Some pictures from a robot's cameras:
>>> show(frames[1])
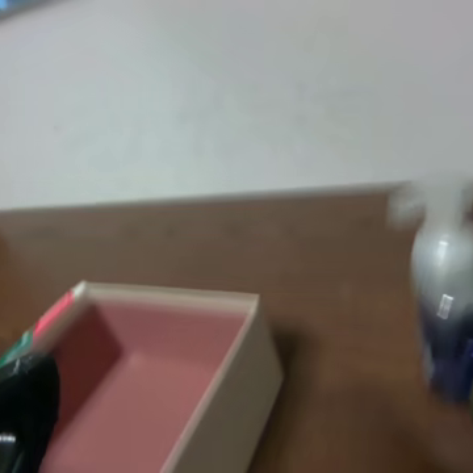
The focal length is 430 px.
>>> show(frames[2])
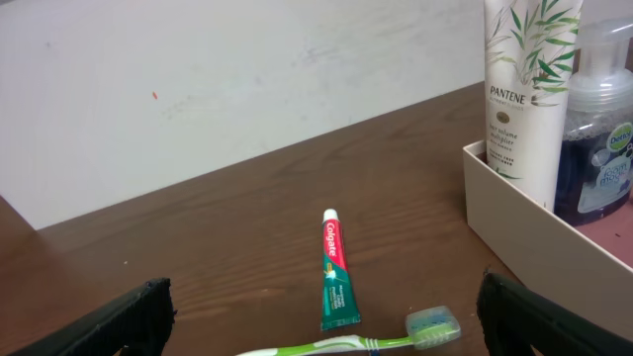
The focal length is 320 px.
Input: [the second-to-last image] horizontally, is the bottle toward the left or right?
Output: Right
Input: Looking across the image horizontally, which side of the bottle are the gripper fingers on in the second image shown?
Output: Left
